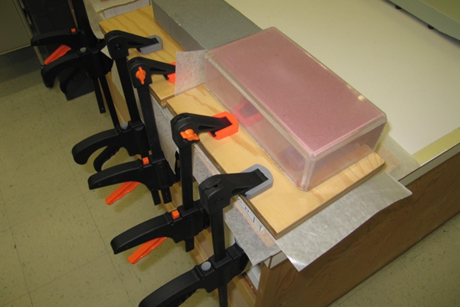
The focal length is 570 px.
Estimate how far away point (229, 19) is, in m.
1.112
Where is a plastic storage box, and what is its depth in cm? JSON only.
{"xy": [293, 106], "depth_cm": 90.3}
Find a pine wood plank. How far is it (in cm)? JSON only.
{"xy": [283, 190], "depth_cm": 89.9}
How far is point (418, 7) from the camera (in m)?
1.204
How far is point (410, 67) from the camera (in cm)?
111.4
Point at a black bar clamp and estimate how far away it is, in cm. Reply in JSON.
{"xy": [157, 158], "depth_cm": 114.0}
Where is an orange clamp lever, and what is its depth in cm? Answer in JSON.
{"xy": [149, 245], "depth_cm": 101.2}
